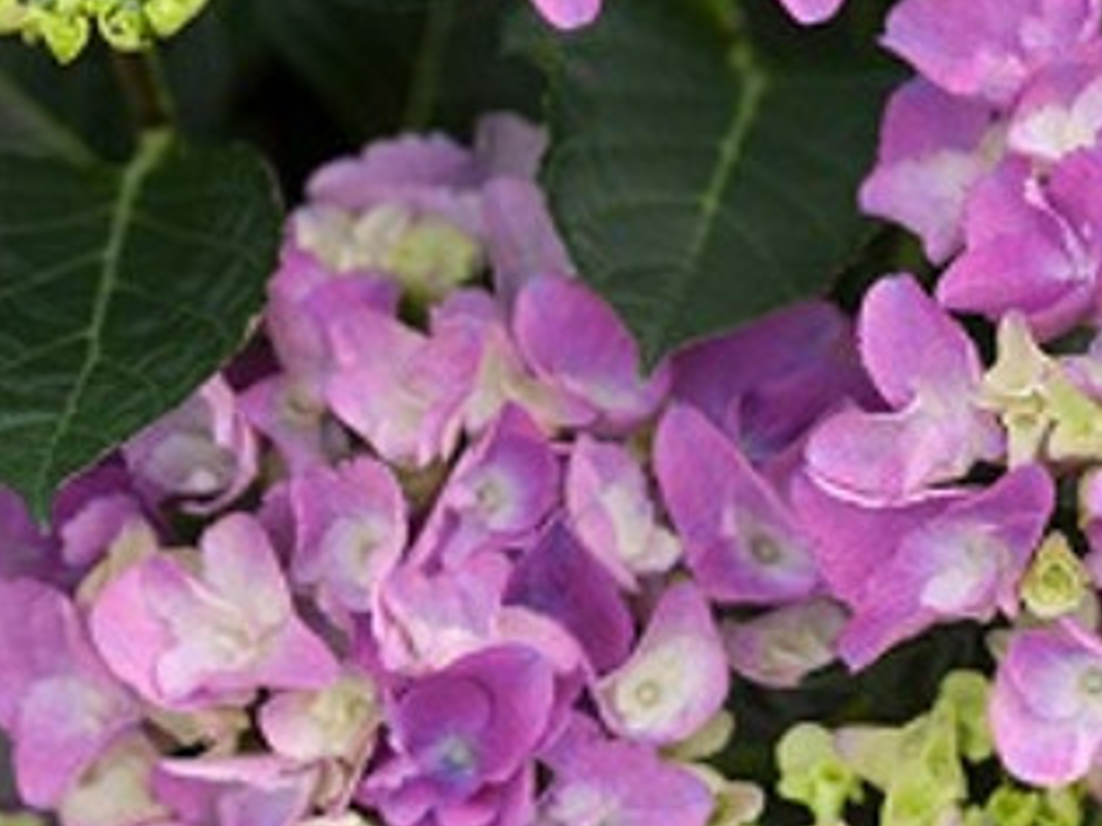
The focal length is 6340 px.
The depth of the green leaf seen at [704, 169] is 76.7 centimeters.
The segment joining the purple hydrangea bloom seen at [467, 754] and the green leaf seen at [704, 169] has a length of 9.9 centimeters.
